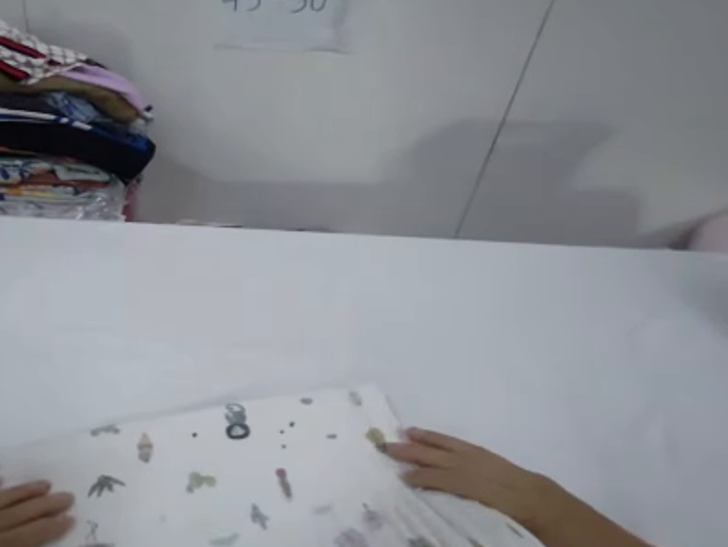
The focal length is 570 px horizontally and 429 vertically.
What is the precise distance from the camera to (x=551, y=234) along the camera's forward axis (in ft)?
5.771

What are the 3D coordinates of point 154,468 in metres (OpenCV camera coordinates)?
(-0.147, 0.185, 0.375)

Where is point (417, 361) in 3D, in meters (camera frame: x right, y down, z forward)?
(0.045, 0.115, 0.598)

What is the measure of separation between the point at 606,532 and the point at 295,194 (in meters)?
1.217

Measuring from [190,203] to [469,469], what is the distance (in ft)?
3.793

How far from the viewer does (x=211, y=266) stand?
0.713 m

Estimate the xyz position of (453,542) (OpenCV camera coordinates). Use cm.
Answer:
(4.6, 20.4, 34.6)

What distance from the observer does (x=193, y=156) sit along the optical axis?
1285mm

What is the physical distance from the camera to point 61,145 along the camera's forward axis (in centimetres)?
112.5

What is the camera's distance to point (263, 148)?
4.390ft

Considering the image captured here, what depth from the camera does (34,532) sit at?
30.2 cm

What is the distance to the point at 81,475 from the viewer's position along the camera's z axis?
0.356 meters

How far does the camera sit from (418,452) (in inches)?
17.01

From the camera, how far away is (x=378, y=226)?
1606mm
